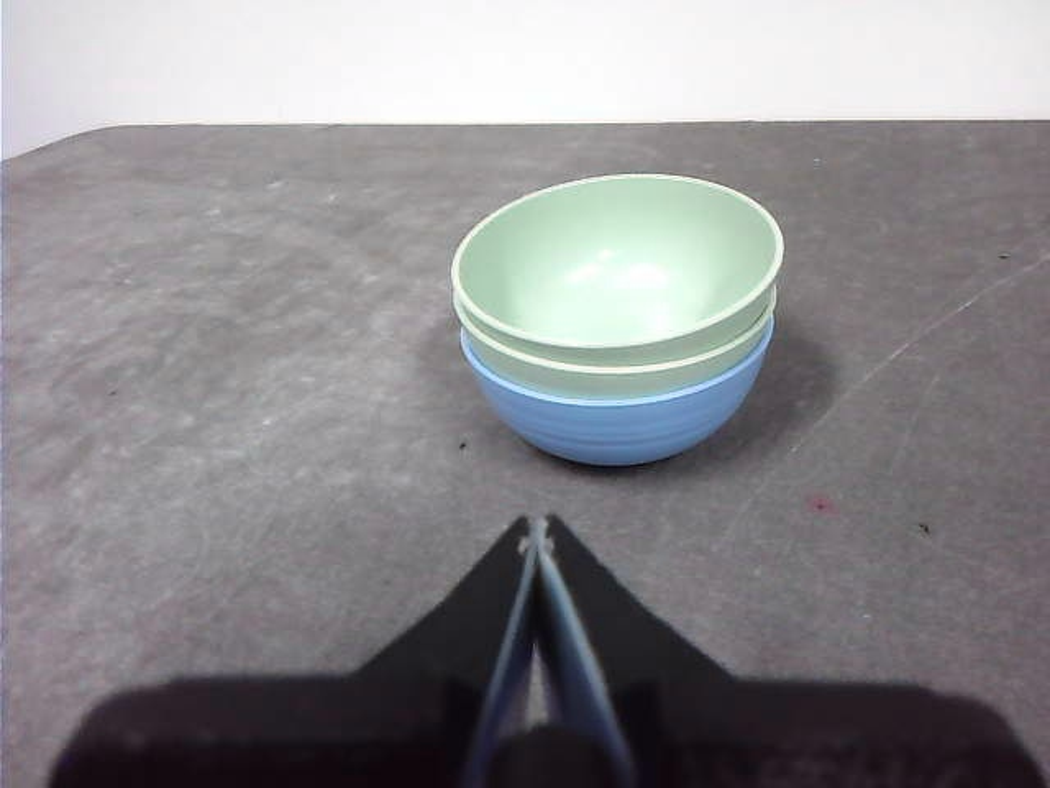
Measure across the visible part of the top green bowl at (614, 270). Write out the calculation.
True size ≈ 12.6 cm
Opposite edges: (453, 270), (776, 270)
Size in the image = 776 - 453 = 323 px
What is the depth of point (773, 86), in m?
0.661
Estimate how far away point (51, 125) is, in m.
0.915
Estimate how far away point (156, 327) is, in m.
0.481
